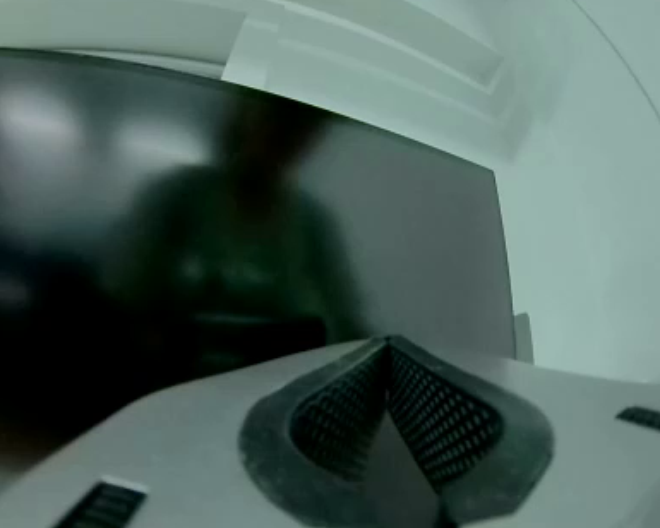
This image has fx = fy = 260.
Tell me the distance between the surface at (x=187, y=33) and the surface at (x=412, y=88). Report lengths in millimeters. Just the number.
706
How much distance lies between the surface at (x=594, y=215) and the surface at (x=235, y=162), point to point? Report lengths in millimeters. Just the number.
964
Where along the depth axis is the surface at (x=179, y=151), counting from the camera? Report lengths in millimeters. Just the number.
114
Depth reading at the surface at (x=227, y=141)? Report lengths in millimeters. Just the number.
123
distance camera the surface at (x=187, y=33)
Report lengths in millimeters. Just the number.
530
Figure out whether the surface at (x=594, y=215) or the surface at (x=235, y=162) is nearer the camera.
surface at (x=235, y=162)
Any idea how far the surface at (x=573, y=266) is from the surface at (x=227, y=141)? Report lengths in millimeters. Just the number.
978
